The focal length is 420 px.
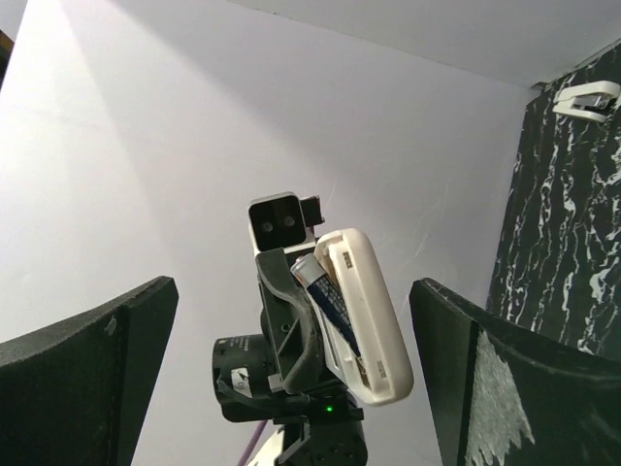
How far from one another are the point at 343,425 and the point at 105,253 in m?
0.561

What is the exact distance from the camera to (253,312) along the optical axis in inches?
29.42

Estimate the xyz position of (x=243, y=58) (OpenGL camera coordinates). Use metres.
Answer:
(-0.125, 0.322, -0.779)

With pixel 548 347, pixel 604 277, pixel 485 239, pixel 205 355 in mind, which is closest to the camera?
pixel 548 347

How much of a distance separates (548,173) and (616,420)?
720mm

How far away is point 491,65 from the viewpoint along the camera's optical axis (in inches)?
30.50

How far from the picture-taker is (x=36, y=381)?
7.3cm

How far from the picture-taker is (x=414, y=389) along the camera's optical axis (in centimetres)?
76.3

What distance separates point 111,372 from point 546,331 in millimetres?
616

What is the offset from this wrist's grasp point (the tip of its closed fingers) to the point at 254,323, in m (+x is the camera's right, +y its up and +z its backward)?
(-0.092, -0.142, -0.596)

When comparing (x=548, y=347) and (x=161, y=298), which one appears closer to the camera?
(x=548, y=347)

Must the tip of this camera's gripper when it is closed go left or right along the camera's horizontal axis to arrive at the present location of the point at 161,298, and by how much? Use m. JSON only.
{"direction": "left", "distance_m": 0.041}

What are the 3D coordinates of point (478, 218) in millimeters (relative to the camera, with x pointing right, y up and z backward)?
(318, 26, -791)

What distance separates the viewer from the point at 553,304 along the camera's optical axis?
579 millimetres

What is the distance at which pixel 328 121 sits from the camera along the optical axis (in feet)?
2.568

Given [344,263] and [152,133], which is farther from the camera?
[152,133]

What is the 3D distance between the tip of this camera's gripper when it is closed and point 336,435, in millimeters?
253

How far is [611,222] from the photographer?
1.683 ft

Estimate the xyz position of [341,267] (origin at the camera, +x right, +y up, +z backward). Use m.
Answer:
(0.009, -0.010, -0.124)

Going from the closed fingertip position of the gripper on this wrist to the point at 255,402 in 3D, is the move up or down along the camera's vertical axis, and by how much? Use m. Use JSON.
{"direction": "down", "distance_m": 0.122}

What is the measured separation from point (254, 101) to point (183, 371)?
49.9 centimetres

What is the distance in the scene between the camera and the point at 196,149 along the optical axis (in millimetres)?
761

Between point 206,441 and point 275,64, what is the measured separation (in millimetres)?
686

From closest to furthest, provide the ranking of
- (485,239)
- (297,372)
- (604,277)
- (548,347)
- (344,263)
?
(548,347)
(344,263)
(297,372)
(604,277)
(485,239)

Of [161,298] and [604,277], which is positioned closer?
[161,298]

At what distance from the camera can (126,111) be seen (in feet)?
2.483

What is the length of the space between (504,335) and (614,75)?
0.665 metres
